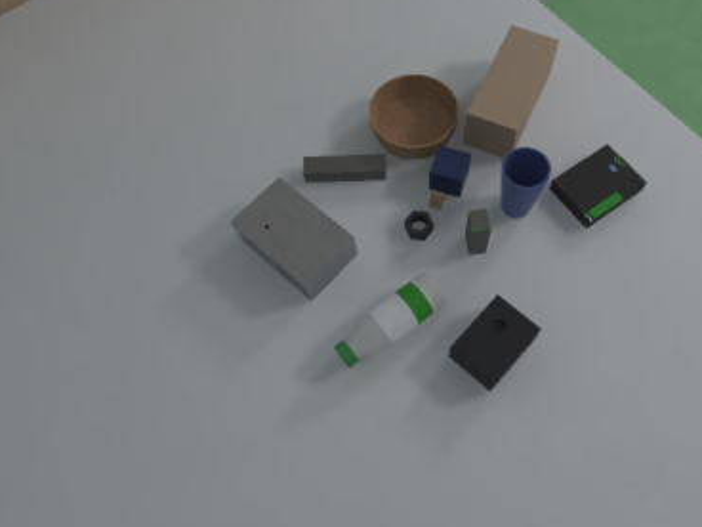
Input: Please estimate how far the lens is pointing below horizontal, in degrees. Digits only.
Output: 66
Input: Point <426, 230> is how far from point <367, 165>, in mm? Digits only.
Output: 118
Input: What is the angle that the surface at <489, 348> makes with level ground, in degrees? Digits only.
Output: 0
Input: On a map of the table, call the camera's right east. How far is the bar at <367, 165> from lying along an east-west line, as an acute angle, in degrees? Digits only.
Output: 1
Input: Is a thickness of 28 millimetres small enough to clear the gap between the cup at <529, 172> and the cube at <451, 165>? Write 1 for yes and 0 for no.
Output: 1
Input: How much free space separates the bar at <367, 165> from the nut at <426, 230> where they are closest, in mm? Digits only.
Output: 65
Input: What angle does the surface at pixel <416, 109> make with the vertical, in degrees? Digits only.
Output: 90
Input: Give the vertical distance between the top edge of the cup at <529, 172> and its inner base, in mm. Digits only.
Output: 86
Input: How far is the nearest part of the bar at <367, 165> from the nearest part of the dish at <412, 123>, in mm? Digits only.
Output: 10
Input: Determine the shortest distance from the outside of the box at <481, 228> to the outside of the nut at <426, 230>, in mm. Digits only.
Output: 40
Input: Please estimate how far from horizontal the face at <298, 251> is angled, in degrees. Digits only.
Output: 0
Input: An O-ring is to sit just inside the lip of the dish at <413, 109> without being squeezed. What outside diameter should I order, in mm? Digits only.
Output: 114
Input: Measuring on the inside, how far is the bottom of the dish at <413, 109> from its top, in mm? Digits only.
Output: 36
